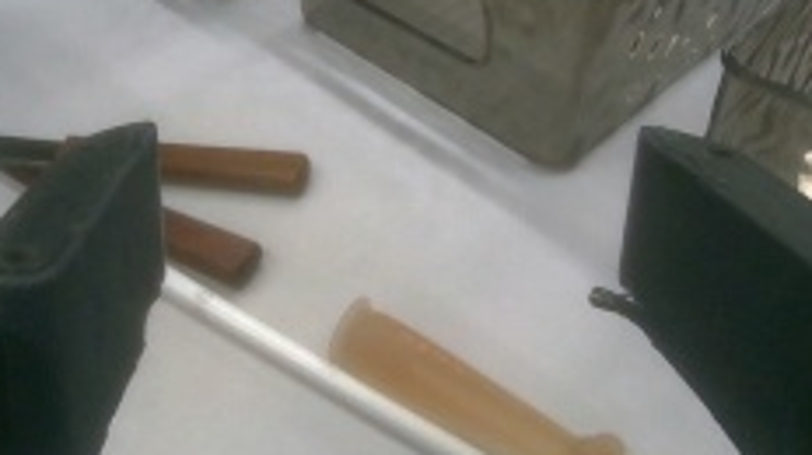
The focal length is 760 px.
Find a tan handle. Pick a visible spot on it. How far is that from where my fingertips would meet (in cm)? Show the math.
Where the fingertips would meet: pixel (384, 168), depth ≈ 11.2 cm
Tan handle: pixel (383, 351), depth ≈ 21.0 cm
Ahead = object depth - fingertip depth = 21.0 - 11.2 = 9.8 cm
Right of the fingertips ≈ 0.7 cm
Down from the fingertips ≈ 5.6 cm
Distance = √(ahead² + right² + down²) = √(9.8² + 0.7² + 5.6²) = 11.3 cm
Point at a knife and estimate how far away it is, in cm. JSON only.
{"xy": [257, 169], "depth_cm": 27.5}
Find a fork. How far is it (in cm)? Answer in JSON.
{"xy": [208, 250], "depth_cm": 24.8}
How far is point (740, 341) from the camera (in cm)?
8.0
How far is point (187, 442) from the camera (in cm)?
21.0
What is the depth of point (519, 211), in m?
0.261
